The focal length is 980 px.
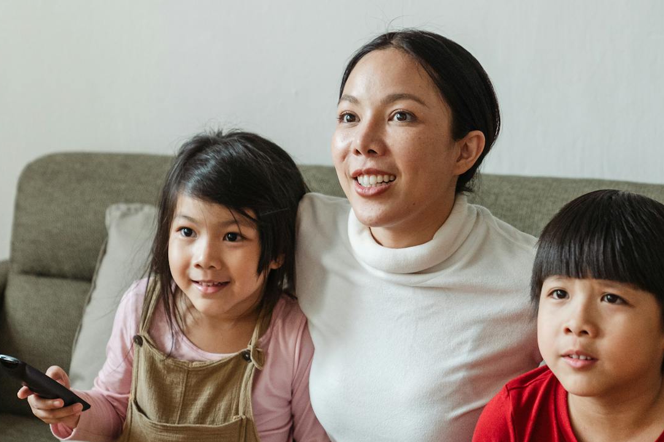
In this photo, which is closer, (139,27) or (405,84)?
(405,84)

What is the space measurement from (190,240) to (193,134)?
0.84 meters

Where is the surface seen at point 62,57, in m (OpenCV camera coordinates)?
(-0.63, -0.38, 2.40)

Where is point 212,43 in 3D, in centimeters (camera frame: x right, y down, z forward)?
(-26, -39, 223)

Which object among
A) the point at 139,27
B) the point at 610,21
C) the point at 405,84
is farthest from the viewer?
the point at 139,27

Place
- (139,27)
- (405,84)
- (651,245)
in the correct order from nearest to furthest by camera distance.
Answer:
(651,245)
(405,84)
(139,27)

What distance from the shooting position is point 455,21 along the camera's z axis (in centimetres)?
198

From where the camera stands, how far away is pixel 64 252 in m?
2.10

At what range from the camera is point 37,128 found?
2465mm

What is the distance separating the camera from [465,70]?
1.39m

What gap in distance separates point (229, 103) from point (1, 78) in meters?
0.63

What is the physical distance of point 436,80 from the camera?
1367 mm

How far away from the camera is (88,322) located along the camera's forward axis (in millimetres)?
1919

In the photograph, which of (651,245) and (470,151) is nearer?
(651,245)

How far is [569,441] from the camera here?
3.77 ft

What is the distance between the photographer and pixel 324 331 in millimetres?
1488

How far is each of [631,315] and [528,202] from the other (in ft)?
2.20

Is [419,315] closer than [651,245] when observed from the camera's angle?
No

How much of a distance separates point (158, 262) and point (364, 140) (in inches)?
16.9

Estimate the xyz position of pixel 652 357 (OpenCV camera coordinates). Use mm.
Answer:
(363, 155, 1089)

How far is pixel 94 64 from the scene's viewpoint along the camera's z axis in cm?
237

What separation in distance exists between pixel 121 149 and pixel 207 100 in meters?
0.27

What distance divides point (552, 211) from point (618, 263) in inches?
24.7
